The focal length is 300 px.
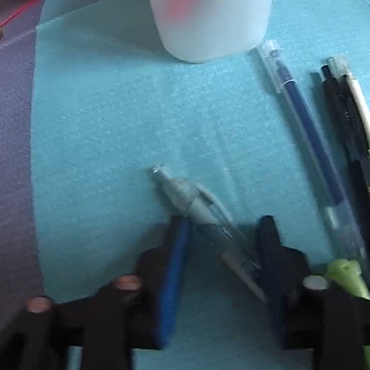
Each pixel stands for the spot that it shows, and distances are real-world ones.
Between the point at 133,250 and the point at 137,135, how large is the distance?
5.6 centimetres

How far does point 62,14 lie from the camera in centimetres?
18.7

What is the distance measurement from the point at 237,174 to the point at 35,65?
15.0 cm

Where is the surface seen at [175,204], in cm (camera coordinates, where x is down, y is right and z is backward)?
(0.9, -0.4, -13.5)

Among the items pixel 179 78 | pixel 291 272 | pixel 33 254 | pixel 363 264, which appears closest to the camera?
pixel 291 272

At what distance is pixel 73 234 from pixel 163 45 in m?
0.12

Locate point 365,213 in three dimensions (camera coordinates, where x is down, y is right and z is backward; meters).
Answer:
(0.015, 0.080, -0.119)

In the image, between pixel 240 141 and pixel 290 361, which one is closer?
pixel 290 361

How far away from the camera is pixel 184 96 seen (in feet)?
0.50

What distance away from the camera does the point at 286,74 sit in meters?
0.14

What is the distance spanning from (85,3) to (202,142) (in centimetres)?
14.9

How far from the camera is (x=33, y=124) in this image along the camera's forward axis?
0.520 feet

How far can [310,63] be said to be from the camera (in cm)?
14.9

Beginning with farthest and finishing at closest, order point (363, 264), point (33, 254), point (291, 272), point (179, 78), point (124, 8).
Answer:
point (124, 8) → point (179, 78) → point (33, 254) → point (363, 264) → point (291, 272)

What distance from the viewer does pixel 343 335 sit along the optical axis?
0.191ft

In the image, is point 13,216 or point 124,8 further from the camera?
point 124,8

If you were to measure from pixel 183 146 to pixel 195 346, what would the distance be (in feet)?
0.30

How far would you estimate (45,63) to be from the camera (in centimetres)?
17.2

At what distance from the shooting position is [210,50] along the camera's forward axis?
0.493 feet

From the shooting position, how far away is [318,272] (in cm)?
11.6

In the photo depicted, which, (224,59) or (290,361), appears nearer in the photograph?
(290,361)

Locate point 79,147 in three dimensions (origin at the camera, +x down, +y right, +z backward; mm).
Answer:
(-18, -55, -150)

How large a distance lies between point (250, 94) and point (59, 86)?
0.11m
